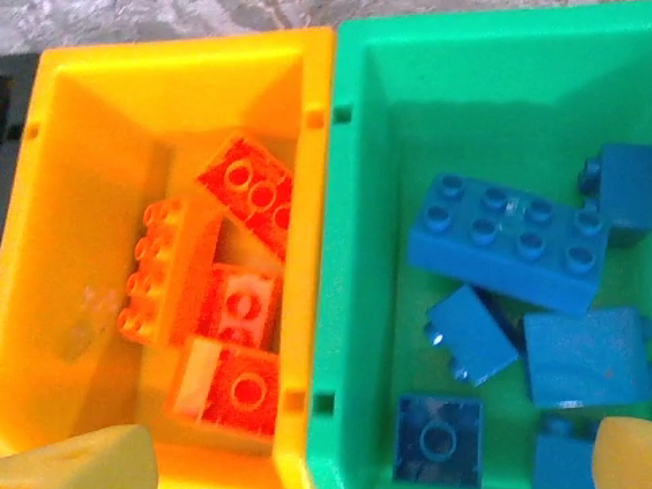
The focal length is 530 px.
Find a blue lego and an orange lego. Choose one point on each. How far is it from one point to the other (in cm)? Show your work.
Blue lego: pixel (506, 241), depth ~ 17.6 cm
Orange lego: pixel (246, 176), depth ~ 23.7 cm
Gap in the image plane ~ 10.6 cm
Depth gap = 23.7 - 17.6 = 6.1 cm
Straight-line distance = sqrt(gap in the image plane**2 + depth gap**2) = sqrt(10.6**2 + 6.1**2) = 12.2 cm
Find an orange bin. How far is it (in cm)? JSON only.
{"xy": [128, 119], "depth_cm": 22.4}
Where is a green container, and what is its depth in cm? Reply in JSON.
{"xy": [506, 97], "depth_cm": 19.2}
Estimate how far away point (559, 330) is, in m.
0.18
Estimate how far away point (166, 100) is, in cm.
21.2
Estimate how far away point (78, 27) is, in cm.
30.9
